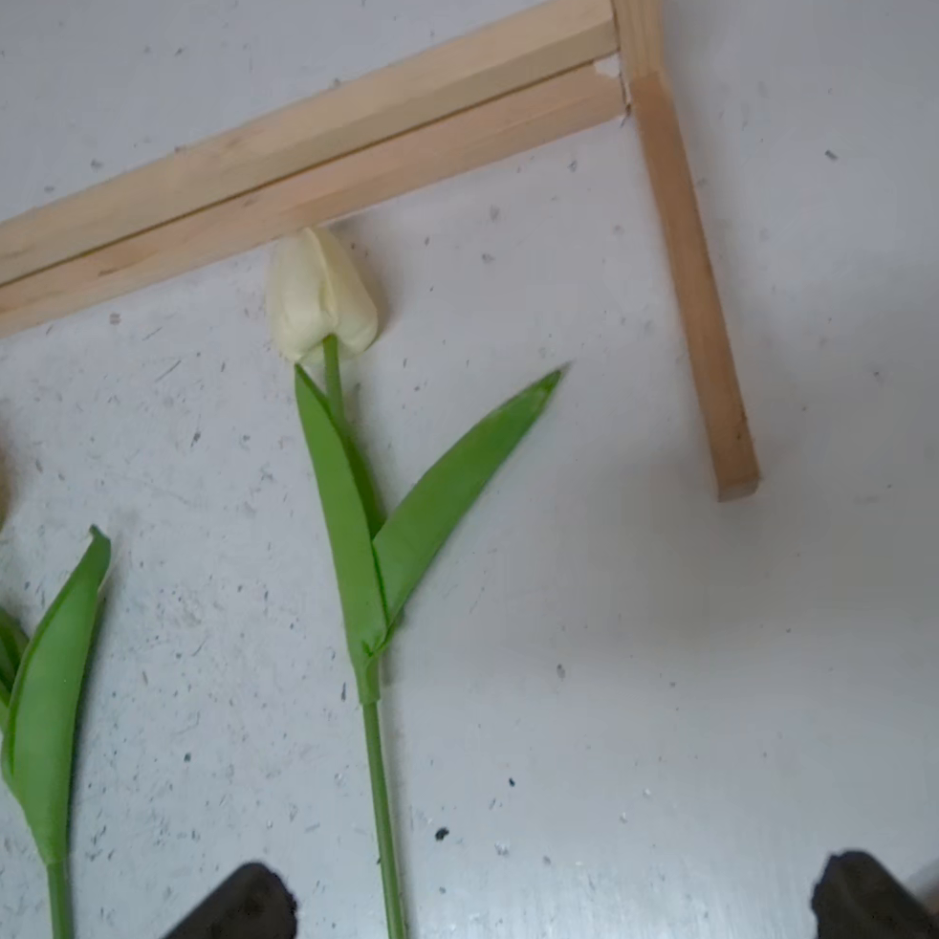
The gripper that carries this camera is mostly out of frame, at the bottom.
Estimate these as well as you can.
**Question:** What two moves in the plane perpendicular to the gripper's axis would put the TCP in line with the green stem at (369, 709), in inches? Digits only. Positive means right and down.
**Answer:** (-2.3, 2.3)

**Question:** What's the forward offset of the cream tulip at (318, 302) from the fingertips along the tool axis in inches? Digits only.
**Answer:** 6.6

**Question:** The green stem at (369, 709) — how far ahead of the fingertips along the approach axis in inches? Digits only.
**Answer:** 4.2

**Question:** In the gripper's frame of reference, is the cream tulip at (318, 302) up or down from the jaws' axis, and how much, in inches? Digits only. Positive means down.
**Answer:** -2.2

